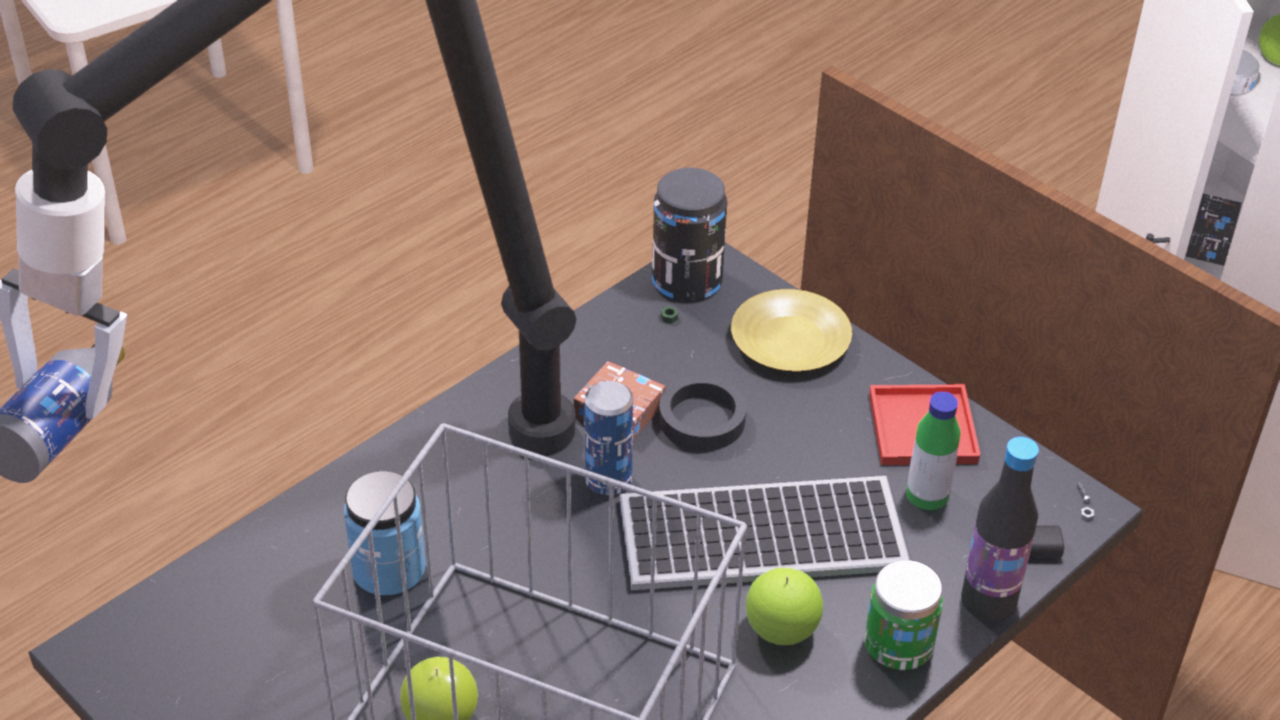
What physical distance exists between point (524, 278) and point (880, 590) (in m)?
0.489

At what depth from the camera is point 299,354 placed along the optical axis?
320.4 centimetres

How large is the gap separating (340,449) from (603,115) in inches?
39.88

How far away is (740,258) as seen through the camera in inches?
94.60

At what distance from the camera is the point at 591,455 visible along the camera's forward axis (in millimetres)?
2062

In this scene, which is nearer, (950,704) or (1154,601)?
(1154,601)

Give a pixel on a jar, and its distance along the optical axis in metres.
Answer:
(689, 234), 2.261 metres

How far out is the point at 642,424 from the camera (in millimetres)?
2171

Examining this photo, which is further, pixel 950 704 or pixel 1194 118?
pixel 950 704

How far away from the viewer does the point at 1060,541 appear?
2.031 meters

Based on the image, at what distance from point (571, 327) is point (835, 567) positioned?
0.384 meters

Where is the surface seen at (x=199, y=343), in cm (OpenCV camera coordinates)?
(-75.5, -2.8, 322.0)

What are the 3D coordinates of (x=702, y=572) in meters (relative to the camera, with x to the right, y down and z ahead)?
(0.067, 0.226, 2.002)

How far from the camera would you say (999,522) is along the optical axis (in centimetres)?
188.2

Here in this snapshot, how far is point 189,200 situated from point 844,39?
4.555 ft

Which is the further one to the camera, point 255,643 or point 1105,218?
point 1105,218

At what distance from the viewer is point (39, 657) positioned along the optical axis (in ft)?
6.312

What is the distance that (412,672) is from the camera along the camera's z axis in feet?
6.041
